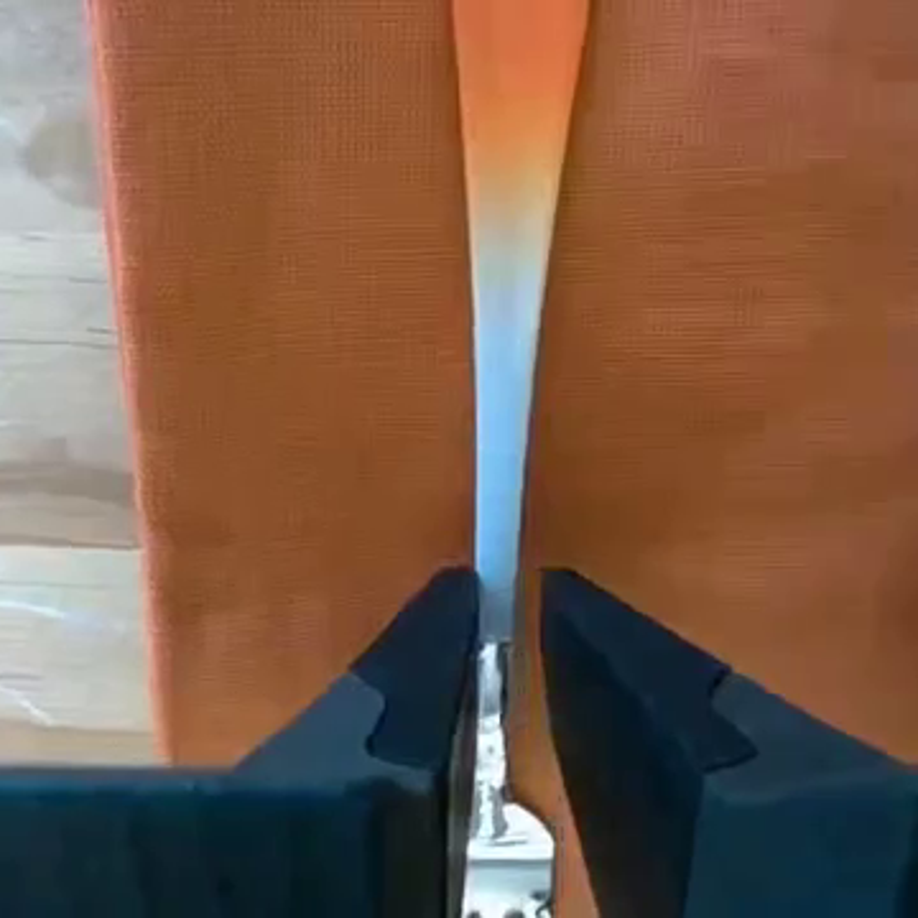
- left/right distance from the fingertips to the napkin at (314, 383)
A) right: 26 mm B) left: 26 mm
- B
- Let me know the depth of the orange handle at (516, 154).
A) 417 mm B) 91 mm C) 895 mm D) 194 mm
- B
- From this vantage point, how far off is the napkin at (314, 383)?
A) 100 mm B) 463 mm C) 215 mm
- A
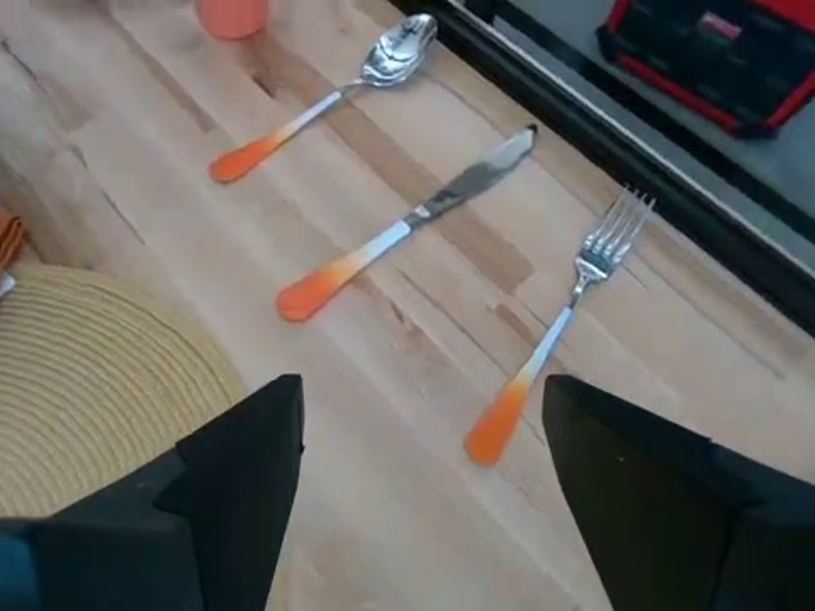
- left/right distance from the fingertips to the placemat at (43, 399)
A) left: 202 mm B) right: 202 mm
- A
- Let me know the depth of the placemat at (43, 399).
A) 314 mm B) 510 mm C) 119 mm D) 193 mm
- A
